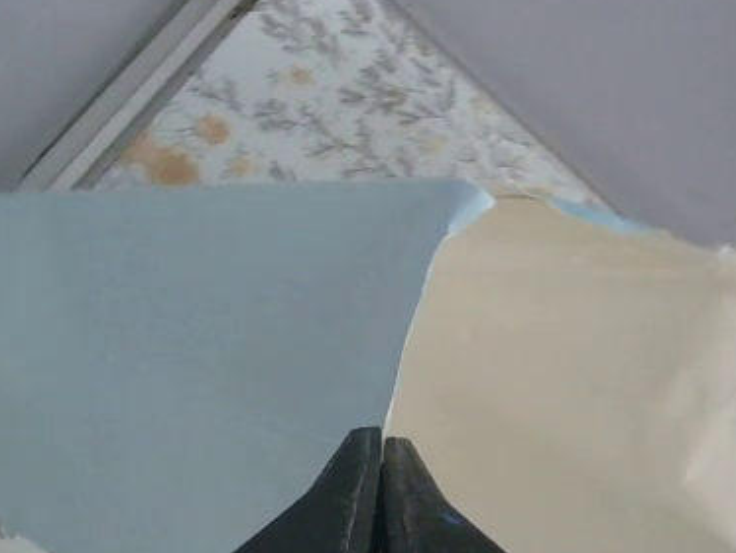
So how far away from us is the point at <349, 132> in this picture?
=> Maybe 20.5 inches.
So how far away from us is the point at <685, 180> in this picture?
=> Maybe 21.3 inches.
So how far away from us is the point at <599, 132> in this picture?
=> Maybe 21.9 inches.
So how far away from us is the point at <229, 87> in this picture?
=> Maybe 19.6 inches.
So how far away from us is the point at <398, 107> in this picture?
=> Maybe 21.2 inches.
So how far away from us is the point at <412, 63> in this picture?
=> Maybe 21.6 inches.
